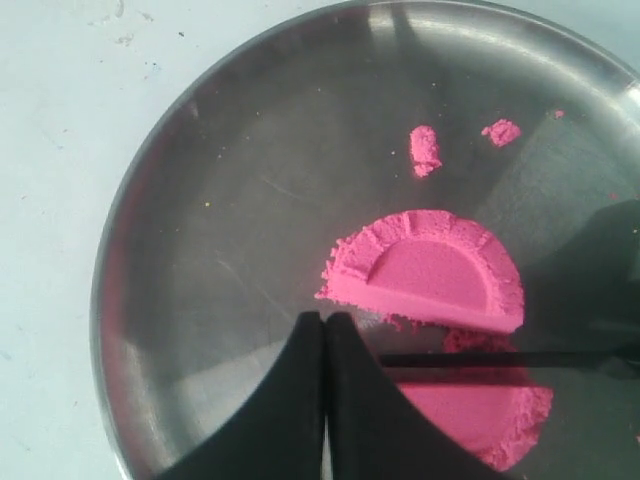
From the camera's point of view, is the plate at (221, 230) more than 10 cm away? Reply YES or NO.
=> YES
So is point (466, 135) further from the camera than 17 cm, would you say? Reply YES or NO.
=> YES
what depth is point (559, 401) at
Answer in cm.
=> about 19.3 cm
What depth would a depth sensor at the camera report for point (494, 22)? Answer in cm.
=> about 22.8 cm
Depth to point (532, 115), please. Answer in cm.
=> about 22.2 cm
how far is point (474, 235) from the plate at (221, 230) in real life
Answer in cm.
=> about 10.4 cm
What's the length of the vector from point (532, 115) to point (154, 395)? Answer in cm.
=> about 20.1 cm
